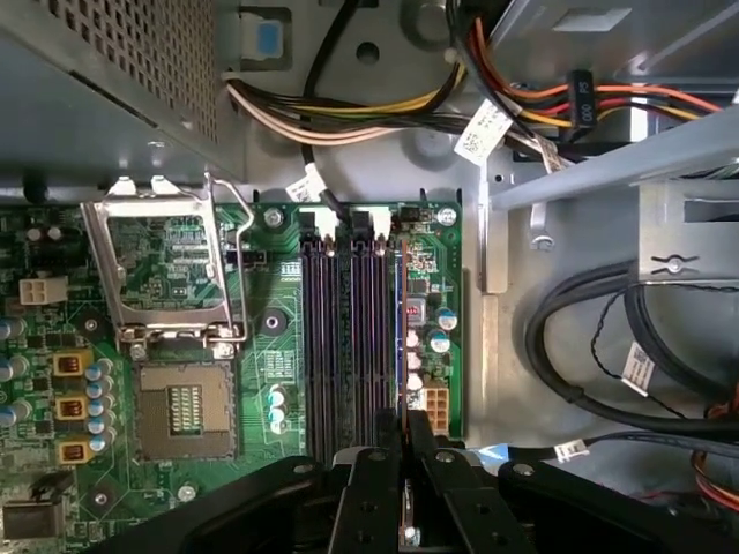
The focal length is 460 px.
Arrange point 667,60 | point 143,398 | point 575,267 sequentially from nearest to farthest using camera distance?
point 667,60 → point 143,398 → point 575,267

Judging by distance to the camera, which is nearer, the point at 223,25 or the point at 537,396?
the point at 223,25

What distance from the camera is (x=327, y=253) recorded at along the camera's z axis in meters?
0.185

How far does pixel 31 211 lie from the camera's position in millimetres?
182

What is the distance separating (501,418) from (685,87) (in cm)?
15.9

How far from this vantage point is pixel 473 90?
0.190 m

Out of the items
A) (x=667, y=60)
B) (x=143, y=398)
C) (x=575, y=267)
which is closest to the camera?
(x=667, y=60)

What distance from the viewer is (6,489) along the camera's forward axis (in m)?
0.190

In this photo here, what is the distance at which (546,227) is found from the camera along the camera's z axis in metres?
0.208

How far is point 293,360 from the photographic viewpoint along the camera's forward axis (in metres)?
0.193

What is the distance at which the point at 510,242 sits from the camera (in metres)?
0.207

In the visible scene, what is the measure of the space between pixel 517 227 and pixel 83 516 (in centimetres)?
22.7

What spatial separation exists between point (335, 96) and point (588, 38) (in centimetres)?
9.8

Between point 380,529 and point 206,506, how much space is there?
34mm

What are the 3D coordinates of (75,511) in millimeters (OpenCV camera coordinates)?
(-126, 98, 192)

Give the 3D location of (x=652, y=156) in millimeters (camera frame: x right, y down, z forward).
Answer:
(57, -25, 91)

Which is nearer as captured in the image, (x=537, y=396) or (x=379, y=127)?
(x=379, y=127)

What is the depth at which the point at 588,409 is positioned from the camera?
0.202 m

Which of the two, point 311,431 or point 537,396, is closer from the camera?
point 311,431

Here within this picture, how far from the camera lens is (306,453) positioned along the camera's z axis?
0.628ft

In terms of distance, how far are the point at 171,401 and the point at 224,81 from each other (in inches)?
5.09

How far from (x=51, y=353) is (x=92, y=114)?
136 millimetres

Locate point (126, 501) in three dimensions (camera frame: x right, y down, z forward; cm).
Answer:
(-10.5, 9.4, 19.3)
